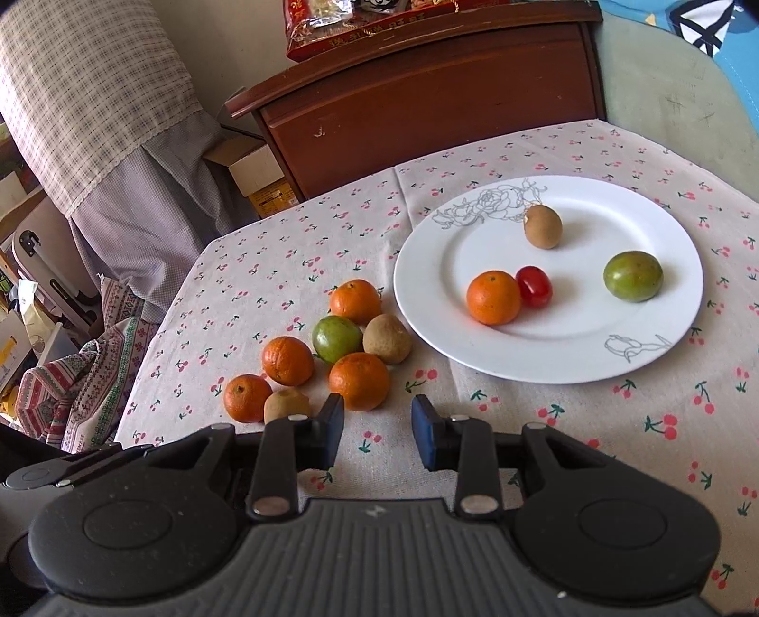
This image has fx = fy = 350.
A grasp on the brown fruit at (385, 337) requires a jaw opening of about 2.8 centimetres.
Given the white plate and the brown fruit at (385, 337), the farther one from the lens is the brown fruit.
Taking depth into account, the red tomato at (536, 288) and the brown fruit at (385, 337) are 8.5 centimetres apart.
